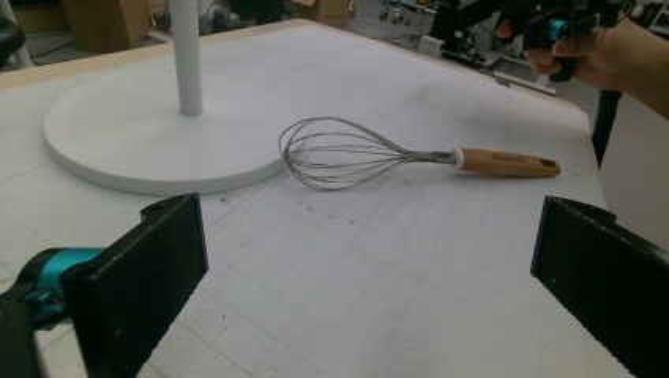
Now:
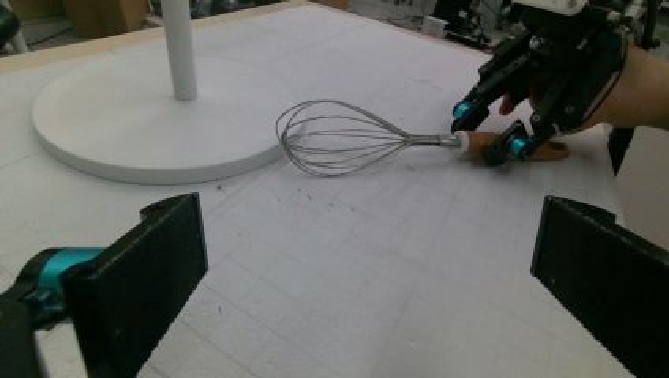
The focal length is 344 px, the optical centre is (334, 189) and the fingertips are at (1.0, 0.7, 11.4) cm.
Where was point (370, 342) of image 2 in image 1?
[368, 350]
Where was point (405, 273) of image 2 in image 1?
[402, 283]
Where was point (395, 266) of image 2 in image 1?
[392, 278]
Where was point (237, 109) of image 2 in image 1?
[241, 124]
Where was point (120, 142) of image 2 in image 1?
[128, 154]
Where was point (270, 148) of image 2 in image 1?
[273, 162]
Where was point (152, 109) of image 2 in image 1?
[159, 123]
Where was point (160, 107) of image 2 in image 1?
[166, 122]
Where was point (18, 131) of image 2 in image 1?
[29, 143]
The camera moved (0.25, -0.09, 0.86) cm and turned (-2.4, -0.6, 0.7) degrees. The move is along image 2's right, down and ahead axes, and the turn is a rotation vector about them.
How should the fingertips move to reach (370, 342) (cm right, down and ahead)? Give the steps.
In image 1: (368, 350)
Lens distortion: small
Without the rotation = (368, 350) rotated by (2.4, 0.6, -0.7) degrees = (373, 332)
Parallax in y = 332 - 342 = -10 px
Pixels from centre = 332 - 189 = 143 px
Depth = (focal length * move down - pixels from centre * move ahead) / parallax = (344 * (-0.09) - 143 * 0.86) / (-10) = (-30.96 - 122.98) / (-10) = -153.94 / (-10) = 15.4 cm
Right of the camera = (x - centre x) * depth / focal length = (370 - 334) * 15.4 / 344 = 1.6 cm
Down from the camera = (y - centre y) * depth / focal length = (342 - 189) * 15.4 / 344 = 6.8 cm
From the fingertips = (right, down, depth) - fingertips = (1.6, 6.8, 15.4) - (1.0, 0.7, 11.4) = (0.6, 6.1, 4.0) cm
Between the fingers? no
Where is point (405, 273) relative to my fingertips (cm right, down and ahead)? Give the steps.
In image 1: (402, 283)
Lens distortion: small
Without the rotation = (402, 283) rotated by (2.4, 0.6, -0.7) degrees = (406, 267)
Parallax in y = 267 - 273 = -6 px, too small to triangulate
Depth ≈ 19.7 cm
Right of the camera = (x - centre x) * depth / focal length = (405 - 334) * 19.7 / 344 = 4.1 cm
Down from the camera = (y - centre y) * depth / focal length = (273 - 189) * 19.7 / 344 = 4.8 cm
From the fingertips = (right, down, depth) - fingertips = (4.1, 4.8, 19.7) - (1.0, 0.7, 11.4) = (3.1, 4.1, 8.3) cm
Between the fingers? no
